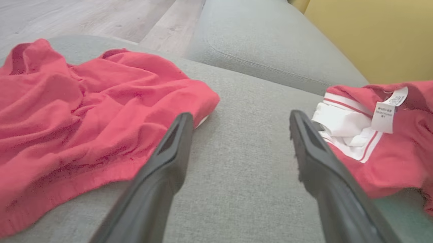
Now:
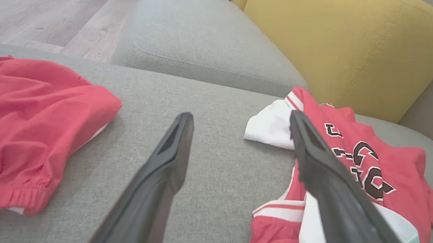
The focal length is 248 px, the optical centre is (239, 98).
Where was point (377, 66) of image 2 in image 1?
out of view
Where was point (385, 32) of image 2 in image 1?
out of view
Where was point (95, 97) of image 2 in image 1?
[201, 90]
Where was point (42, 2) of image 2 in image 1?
[120, 2]
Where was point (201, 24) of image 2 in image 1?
[268, 27]
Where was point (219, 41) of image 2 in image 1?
[286, 44]
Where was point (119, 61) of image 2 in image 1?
[195, 59]
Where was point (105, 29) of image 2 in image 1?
[172, 28]
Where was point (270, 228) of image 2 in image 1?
hidden
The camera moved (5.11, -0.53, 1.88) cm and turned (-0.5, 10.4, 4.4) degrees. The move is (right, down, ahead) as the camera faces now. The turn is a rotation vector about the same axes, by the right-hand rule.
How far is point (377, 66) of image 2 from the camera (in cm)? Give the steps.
Same point in image 1: out of view, so can't triangulate
Depth ≈ 67.4 cm
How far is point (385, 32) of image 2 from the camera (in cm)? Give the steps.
Same point in image 1: out of view, so can't triangulate
Depth ≈ 64.3 cm
